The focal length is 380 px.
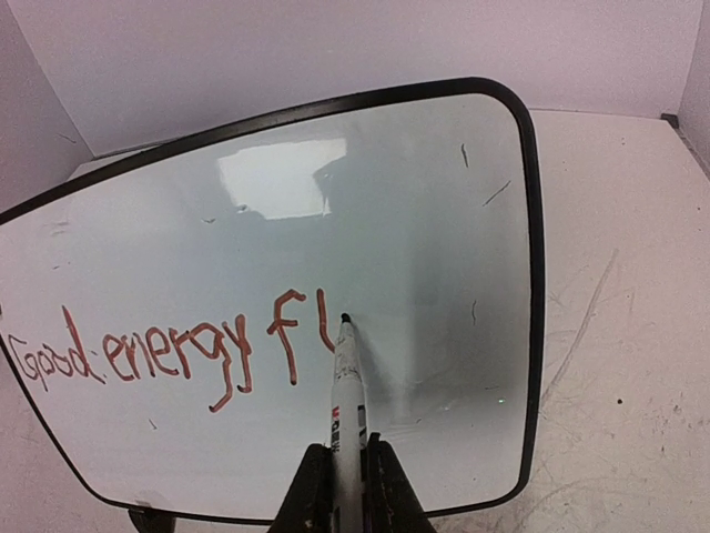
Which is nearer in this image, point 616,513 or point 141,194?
point 141,194

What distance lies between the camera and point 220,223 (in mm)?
136

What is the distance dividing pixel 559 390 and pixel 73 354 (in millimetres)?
302

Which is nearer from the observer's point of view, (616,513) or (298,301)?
(298,301)

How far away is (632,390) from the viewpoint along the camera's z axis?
8.30 inches

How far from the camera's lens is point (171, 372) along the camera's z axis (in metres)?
0.160

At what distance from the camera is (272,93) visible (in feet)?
1.877

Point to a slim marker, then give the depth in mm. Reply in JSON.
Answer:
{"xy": [348, 383], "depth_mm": 114}

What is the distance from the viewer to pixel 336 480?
0.253 ft

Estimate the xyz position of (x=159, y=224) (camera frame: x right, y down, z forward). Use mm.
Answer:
(-74, -17, 138)

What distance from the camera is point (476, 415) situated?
15.4 cm

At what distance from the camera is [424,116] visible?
4.65 inches

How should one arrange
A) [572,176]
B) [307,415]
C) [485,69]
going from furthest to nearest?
1. [485,69]
2. [572,176]
3. [307,415]

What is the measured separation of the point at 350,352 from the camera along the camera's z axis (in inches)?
5.12

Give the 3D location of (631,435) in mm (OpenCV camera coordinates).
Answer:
(192, 113, 192)

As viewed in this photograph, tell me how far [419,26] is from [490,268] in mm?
446

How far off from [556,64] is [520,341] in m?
0.475

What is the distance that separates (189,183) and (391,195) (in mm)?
74
